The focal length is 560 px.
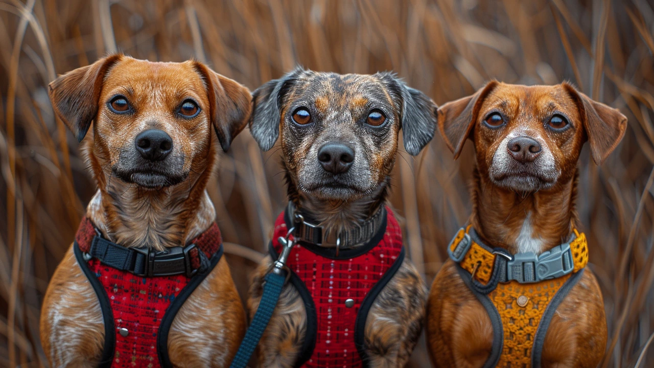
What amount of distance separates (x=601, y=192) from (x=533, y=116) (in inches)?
64.9

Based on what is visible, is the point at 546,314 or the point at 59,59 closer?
the point at 546,314

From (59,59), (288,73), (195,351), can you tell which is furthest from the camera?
(59,59)

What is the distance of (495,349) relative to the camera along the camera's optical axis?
9.18ft

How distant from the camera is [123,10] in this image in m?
4.59

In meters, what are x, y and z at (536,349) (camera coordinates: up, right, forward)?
(-0.81, 1.03, 2.76)

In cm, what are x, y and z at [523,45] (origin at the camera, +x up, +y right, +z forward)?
(112, 158, 452)

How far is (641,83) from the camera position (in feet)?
14.3

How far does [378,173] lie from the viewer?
2.92m

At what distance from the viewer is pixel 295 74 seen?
334 cm

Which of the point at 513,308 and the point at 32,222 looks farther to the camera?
the point at 32,222

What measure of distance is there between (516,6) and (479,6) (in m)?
0.66

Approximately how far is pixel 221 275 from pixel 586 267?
1.93 meters

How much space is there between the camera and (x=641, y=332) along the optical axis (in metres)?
3.82

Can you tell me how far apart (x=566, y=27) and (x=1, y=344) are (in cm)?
523

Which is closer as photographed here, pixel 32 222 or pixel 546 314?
pixel 546 314

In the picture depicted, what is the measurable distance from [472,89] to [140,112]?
262cm

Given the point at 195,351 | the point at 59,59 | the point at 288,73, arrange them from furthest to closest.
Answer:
1. the point at 59,59
2. the point at 288,73
3. the point at 195,351

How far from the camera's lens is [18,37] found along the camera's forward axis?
3.54 meters

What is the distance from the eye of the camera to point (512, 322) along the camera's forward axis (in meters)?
2.80

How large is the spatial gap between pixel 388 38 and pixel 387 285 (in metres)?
2.05

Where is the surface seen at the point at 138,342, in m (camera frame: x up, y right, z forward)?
(-0.76, -0.91, 2.70)

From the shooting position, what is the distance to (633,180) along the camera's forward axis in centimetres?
446
